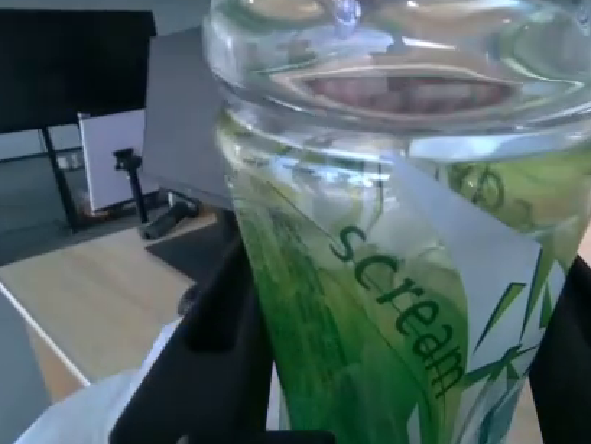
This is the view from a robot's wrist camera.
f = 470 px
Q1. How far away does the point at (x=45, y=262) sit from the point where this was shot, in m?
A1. 0.950 meters

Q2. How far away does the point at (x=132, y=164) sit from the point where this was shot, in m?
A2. 1.441 meters

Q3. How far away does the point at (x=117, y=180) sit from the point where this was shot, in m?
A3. 1.441 meters

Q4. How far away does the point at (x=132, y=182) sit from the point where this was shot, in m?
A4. 1.444 meters

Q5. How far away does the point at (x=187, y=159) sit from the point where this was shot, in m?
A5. 0.778 meters

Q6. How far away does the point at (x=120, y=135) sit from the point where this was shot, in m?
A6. 1.415 meters

